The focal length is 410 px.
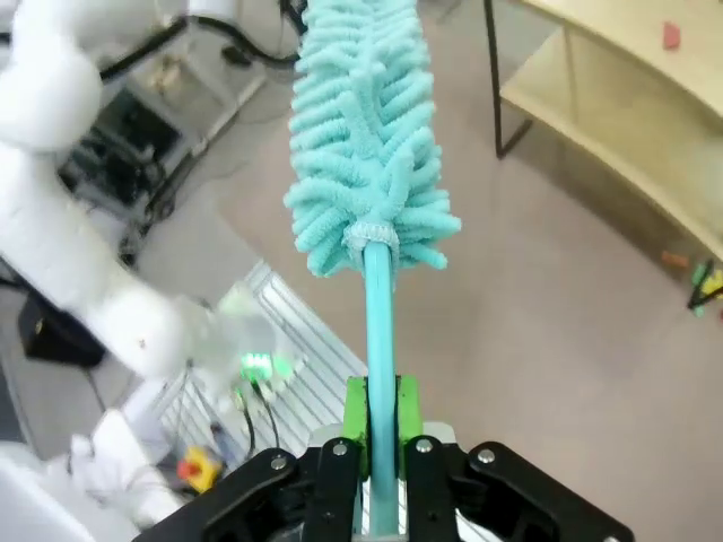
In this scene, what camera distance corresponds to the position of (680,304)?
48.0cm

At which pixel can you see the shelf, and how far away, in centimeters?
(610, 125), 42.3 centimeters

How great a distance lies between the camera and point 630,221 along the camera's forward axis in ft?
1.76

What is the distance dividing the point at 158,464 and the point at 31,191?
30.17 inches

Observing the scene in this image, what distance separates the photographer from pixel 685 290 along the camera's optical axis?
1.579 feet

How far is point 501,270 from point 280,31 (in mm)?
2306

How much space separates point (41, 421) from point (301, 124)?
3.05 meters

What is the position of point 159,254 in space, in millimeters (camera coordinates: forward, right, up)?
(1970, -1048, 140)

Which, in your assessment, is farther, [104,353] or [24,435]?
[24,435]

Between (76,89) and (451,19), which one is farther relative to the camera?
(451,19)

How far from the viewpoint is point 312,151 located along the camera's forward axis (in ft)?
0.49

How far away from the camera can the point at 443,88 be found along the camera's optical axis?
2.278ft

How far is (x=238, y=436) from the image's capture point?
0.79m

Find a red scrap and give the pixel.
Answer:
(672, 37)

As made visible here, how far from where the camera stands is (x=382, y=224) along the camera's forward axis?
139 mm

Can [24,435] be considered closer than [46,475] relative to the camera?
No

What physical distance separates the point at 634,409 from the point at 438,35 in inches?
30.49

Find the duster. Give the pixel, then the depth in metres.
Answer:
(367, 125), 0.145 metres

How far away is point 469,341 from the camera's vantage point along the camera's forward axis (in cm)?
57.9

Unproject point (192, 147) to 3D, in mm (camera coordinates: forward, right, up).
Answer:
(1996, -898, 723)
